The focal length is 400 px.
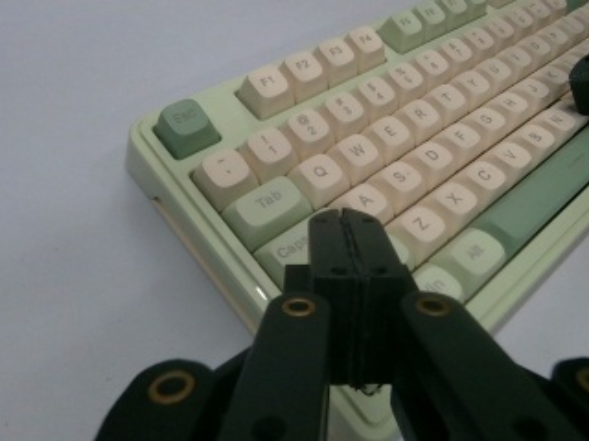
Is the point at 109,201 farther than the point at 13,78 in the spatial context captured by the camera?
No

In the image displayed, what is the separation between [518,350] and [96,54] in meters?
0.26

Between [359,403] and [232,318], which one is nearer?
[359,403]

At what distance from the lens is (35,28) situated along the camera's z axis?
0.24m

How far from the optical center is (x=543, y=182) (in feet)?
0.51

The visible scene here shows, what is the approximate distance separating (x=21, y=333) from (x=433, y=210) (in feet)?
0.50

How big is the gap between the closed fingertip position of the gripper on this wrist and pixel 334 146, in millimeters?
56

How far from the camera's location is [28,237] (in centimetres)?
15.8

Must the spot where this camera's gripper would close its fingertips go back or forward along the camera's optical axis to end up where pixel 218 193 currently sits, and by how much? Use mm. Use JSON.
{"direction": "forward", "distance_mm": 24}

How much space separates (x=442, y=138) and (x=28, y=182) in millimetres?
177

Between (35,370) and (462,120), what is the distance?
0.619 feet

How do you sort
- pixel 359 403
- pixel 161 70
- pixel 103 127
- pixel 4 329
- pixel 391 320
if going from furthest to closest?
pixel 161 70
pixel 103 127
pixel 4 329
pixel 359 403
pixel 391 320

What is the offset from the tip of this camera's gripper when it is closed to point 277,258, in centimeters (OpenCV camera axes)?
(-1.6, 0.4, 1.2)

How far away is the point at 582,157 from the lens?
0.544ft

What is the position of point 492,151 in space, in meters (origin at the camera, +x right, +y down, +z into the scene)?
(0.082, -0.029, 0.164)

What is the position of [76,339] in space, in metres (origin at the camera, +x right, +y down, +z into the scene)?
(-0.075, 0.041, 0.137)

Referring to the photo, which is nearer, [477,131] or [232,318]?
[232,318]

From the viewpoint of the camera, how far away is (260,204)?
0.445 feet

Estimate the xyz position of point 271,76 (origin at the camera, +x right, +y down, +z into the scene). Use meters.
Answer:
(-0.009, -0.059, 0.164)

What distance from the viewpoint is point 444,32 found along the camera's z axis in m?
0.21

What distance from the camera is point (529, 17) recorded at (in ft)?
0.72

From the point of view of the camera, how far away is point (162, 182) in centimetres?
14.4

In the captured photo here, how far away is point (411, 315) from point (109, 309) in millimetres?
116

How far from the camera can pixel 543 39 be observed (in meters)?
0.21

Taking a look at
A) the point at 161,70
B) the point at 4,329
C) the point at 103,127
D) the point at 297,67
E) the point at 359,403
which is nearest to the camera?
the point at 359,403

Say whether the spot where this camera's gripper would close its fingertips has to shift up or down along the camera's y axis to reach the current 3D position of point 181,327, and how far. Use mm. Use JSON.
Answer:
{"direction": "down", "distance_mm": 31}

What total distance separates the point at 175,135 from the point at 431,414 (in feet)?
0.40
